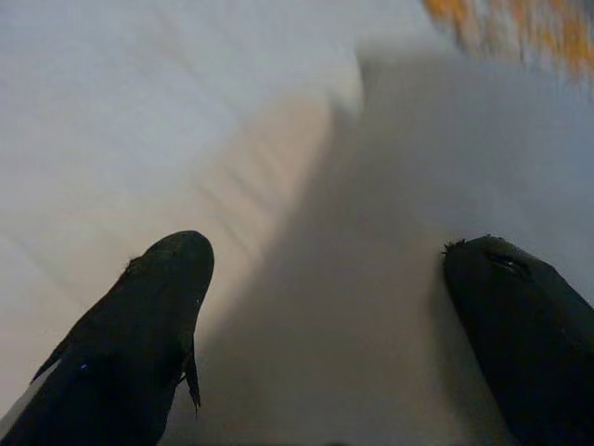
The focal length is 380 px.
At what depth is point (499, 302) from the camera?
77 millimetres

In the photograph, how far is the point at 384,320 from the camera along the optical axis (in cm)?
9.7

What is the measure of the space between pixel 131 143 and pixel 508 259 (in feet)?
0.720

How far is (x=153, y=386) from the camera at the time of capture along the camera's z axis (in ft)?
0.229

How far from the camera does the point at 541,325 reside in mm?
69

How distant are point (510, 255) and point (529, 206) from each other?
46 millimetres

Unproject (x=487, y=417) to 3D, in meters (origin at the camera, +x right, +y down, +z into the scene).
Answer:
(0.038, 0.039, 0.077)

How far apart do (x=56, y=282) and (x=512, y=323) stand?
0.621 feet

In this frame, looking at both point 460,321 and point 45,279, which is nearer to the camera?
point 460,321

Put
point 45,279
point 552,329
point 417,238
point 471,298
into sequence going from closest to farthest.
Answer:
point 552,329 < point 471,298 < point 417,238 < point 45,279

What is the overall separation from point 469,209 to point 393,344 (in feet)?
0.155

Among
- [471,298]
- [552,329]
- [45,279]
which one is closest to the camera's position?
[552,329]

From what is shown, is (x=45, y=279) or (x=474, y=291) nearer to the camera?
(x=474, y=291)

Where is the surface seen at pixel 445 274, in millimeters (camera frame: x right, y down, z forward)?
(38, 13, 99)

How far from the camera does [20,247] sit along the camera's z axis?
0.183 m

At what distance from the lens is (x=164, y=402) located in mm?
73

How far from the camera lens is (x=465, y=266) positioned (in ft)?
0.281

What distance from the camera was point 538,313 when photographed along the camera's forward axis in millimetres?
70

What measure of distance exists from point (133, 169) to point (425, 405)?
20.1cm

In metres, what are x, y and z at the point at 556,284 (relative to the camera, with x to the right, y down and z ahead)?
(0.050, 0.012, 0.074)

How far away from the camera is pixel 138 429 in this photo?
0.066 meters

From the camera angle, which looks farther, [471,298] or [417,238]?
[417,238]

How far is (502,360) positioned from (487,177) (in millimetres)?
63
